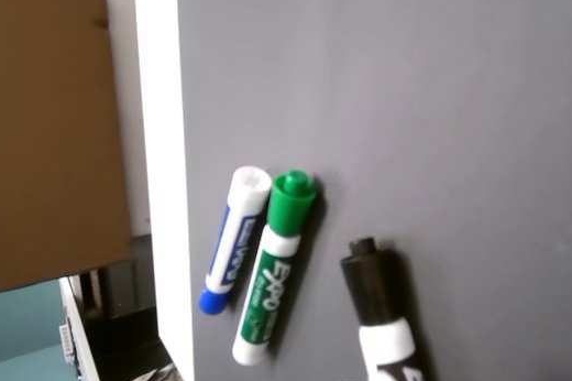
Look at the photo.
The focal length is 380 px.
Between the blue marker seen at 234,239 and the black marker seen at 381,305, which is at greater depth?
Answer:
The blue marker
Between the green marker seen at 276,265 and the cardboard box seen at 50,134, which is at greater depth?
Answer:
The cardboard box
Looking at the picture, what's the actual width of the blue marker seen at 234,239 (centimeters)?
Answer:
1.7 cm
